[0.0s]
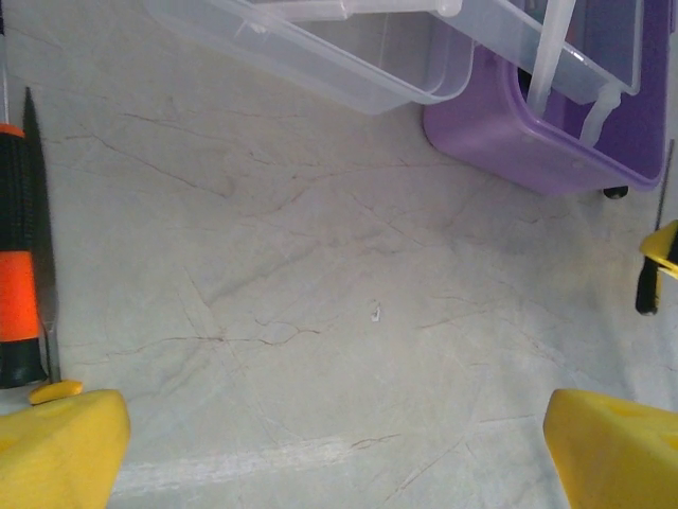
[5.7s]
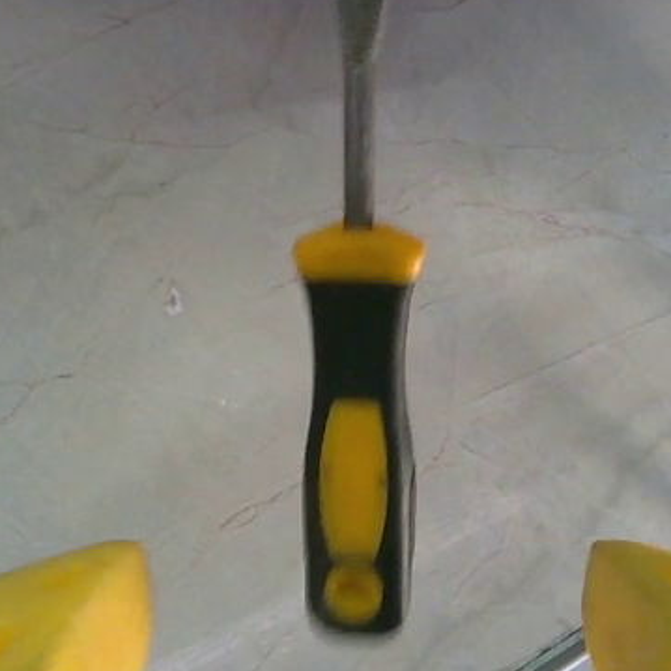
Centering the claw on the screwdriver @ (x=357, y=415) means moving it 0.0 inches left and 0.7 inches up.
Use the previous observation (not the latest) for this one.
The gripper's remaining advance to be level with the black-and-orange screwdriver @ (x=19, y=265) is 2.6 inches.
